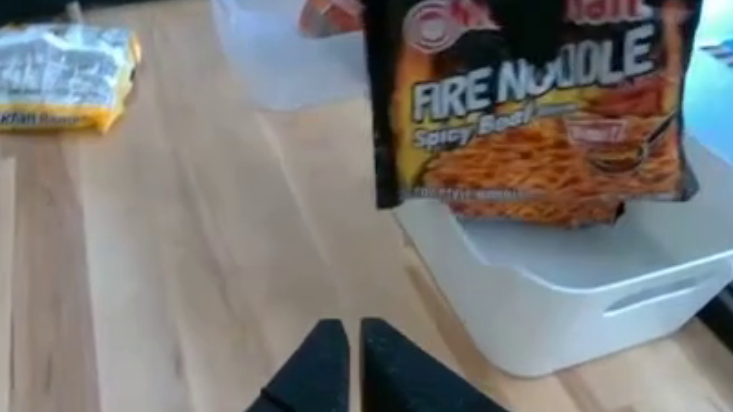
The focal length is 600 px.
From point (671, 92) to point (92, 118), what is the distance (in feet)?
1.19

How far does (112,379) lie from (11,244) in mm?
127

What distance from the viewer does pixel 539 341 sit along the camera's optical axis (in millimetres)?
285

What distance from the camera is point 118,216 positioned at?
369 millimetres

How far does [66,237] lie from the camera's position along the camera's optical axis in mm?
352

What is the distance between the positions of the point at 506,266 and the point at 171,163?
25.5cm

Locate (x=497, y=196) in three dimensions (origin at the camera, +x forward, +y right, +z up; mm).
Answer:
(309, 65, 4)

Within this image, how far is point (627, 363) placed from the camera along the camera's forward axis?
32.0 centimetres

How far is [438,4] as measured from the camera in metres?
0.25

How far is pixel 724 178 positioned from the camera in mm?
309

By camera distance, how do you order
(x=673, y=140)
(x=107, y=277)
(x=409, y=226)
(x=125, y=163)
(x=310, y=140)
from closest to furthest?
(x=673, y=140) < (x=107, y=277) < (x=409, y=226) < (x=125, y=163) < (x=310, y=140)

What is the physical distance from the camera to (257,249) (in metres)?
0.36

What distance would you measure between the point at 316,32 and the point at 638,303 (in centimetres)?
35.9

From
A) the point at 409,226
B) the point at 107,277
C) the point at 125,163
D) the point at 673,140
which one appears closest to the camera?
the point at 673,140

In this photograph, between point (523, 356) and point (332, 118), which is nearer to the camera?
point (523, 356)

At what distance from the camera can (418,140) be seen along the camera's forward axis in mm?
287

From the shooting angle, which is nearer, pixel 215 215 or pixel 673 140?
pixel 673 140

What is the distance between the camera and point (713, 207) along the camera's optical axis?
12.50 inches

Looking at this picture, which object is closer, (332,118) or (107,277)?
(107,277)

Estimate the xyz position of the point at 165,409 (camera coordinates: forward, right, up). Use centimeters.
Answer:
(27.6, -9.8, -9.9)

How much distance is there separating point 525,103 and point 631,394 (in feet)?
0.51

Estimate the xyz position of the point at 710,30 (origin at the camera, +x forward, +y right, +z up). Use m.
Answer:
(2.519, 1.333, 0.684)

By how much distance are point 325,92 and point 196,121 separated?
0.10 meters
